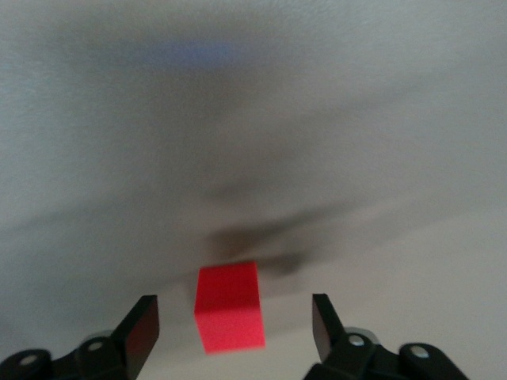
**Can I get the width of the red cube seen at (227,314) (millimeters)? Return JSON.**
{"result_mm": 35}

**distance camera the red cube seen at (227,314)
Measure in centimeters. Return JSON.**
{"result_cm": 15.9}

